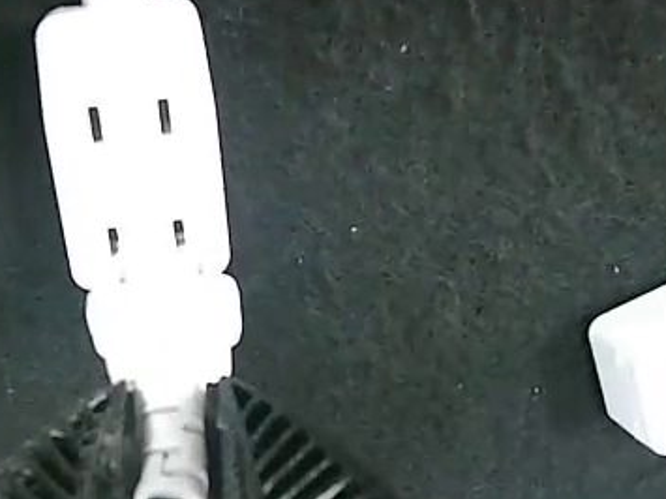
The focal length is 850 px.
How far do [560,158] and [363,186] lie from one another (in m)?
0.042

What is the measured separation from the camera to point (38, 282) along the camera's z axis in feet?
0.552

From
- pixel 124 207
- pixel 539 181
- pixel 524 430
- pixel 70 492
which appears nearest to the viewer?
pixel 70 492

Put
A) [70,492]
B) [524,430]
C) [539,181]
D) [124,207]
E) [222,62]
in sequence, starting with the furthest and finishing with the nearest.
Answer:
[524,430], [539,181], [222,62], [124,207], [70,492]

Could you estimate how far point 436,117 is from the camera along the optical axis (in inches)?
6.92

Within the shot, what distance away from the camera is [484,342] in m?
0.197

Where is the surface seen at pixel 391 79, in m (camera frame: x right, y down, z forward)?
(0.011, -0.033, 0.171)

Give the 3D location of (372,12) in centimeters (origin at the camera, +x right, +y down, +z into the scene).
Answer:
(0.7, -4.5, 16.6)

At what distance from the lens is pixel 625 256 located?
0.198 metres

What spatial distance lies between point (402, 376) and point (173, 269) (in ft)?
0.242

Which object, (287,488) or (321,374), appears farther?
(321,374)

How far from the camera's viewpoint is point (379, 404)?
0.197 meters

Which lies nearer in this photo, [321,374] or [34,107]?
[34,107]

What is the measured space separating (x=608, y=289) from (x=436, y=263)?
0.042 m

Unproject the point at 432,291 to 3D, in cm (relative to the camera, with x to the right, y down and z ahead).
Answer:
(2.2, 0.9, 19.0)

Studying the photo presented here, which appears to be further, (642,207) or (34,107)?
(642,207)

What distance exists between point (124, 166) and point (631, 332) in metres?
0.114

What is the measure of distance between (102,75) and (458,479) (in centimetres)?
13.1

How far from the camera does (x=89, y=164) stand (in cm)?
13.6

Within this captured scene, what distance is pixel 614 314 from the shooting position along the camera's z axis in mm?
198

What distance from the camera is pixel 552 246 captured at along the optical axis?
0.193m

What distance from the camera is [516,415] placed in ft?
0.679

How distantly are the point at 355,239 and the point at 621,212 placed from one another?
59mm
